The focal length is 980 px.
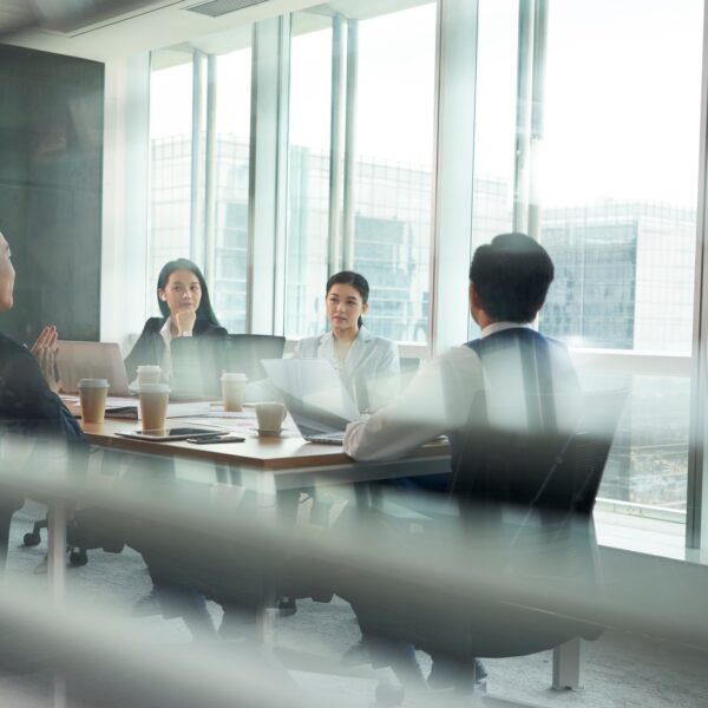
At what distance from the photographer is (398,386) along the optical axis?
9.58 feet

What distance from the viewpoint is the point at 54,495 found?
2125 mm

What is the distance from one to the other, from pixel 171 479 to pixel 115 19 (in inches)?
110

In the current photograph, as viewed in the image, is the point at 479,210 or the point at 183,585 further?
the point at 479,210

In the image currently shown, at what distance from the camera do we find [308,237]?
496cm

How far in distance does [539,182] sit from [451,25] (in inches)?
28.5

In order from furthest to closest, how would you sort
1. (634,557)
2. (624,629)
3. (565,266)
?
(565,266) > (634,557) > (624,629)

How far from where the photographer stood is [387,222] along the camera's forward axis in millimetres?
4582

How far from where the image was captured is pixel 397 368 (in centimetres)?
306

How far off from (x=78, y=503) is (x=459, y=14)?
255 cm

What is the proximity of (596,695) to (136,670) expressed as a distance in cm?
107

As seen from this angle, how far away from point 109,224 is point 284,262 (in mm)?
1028

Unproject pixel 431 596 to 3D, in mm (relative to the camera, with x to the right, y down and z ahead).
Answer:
(123, 386, 1559)

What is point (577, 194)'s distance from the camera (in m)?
3.66

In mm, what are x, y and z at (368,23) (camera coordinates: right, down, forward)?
(69, -1557, 4605)

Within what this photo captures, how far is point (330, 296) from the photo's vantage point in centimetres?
331

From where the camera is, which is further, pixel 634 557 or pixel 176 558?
pixel 634 557

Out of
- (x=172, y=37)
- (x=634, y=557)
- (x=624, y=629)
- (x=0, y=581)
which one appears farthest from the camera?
(x=172, y=37)

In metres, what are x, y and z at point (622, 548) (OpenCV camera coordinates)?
(0.86, 0.62, 3.15)

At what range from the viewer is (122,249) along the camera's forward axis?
5.46 meters

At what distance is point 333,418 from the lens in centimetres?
209

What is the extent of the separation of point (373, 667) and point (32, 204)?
137 inches

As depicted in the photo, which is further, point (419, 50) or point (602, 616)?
point (419, 50)
